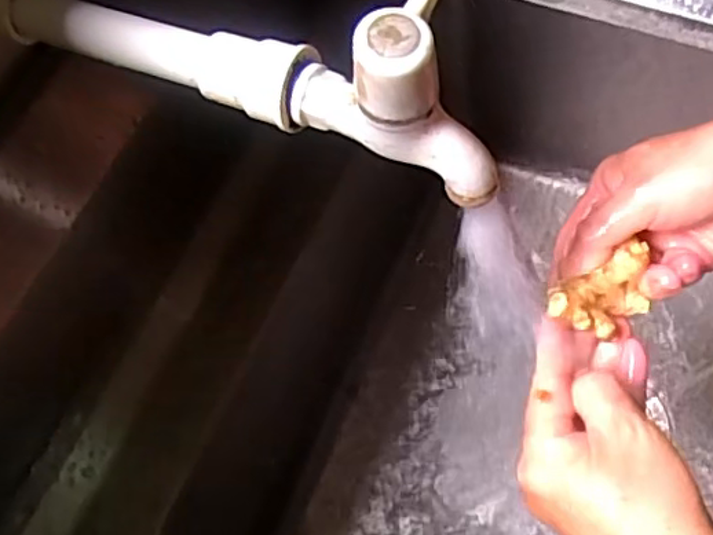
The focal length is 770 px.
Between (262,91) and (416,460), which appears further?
(416,460)

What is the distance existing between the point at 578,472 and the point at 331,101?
18.5cm

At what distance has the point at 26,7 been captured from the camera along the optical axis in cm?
31.8

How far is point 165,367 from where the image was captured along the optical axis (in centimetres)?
48.1

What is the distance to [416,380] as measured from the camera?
69.4cm

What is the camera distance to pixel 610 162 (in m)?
0.40

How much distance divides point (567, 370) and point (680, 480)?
0.234 ft

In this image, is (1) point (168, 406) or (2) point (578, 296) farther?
(1) point (168, 406)

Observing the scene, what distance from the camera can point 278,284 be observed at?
50.3 centimetres

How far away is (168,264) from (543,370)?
23.8 centimetres

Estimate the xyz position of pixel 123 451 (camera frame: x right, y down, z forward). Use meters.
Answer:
(-0.130, 0.104, 0.462)

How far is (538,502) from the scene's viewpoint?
1.106 feet

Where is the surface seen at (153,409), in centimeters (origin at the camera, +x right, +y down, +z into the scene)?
(-11.7, 8.3, 47.4)

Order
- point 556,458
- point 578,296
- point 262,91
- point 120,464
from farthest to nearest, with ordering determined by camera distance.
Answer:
point 120,464 > point 578,296 > point 556,458 > point 262,91

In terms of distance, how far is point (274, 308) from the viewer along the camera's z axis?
0.51 metres

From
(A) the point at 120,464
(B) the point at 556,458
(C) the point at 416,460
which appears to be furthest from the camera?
(C) the point at 416,460

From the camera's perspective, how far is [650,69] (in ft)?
1.86

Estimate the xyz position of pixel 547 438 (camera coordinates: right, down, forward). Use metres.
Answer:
(0.085, 0.076, 0.338)

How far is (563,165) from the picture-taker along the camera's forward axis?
741mm

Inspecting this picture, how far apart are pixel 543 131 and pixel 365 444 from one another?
32.9 centimetres

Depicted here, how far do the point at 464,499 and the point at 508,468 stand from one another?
1.80 inches

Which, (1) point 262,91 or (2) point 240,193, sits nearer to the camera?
(1) point 262,91

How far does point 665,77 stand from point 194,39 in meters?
0.41
